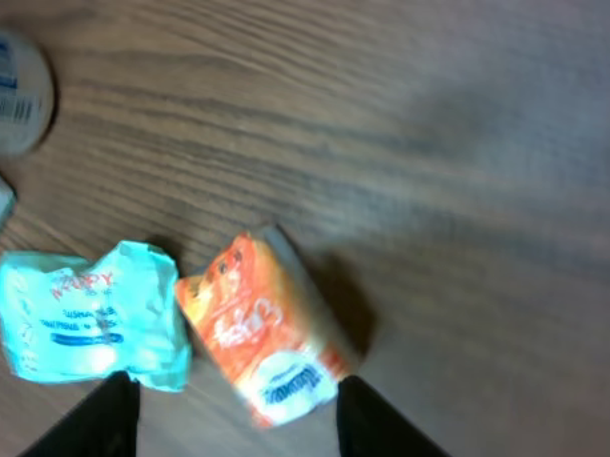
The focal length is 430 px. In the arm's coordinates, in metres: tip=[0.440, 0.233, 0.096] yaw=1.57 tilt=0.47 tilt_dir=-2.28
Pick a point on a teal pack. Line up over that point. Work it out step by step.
Teal pack: at (89, 317)
Going straight down, the gripper lands at: (331, 290)
Error right in the image: about -0.111 m
Error up in the image: about -0.018 m
Image right, in the arm's axes = (cos(yaw), sin(yaw)) = (cos(1.57), sin(1.57)) = (0.001, 1.000)
Image up, in the arm's axes = (-sin(yaw), cos(yaw)) = (-1.000, 0.001)
Move = error right * image right + error up * image up = -0.111 * (0.001, 1.000) + (-0.018) * (-1.000, 0.001) = (0.018, -0.111) m
Target = tip + move = (0.440, 0.233) + (0.018, -0.111) = (0.458, 0.122) m
Distance to move = sqrt(0.018^2 + (-0.111)^2) = 0.112 m
Already lined up (within 0.02 m)? 0.112 >= 0.02, so no
